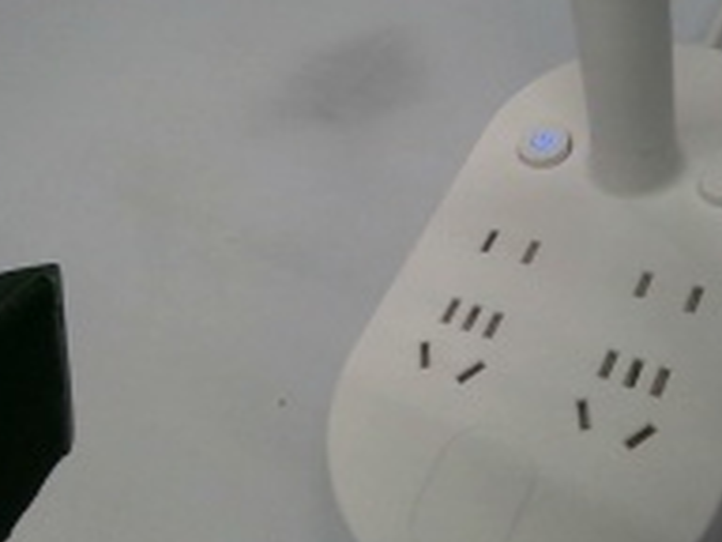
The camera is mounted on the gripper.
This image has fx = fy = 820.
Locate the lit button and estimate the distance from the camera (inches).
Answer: x=543, y=141, 9.4 in
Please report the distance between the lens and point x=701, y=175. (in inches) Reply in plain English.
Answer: Looking through the camera, point x=701, y=175 is about 8.5 in away.
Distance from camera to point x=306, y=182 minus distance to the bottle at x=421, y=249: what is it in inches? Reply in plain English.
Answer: I don't see a bottle.
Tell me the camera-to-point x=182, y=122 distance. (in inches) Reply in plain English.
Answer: Looking through the camera, point x=182, y=122 is about 13.9 in away.
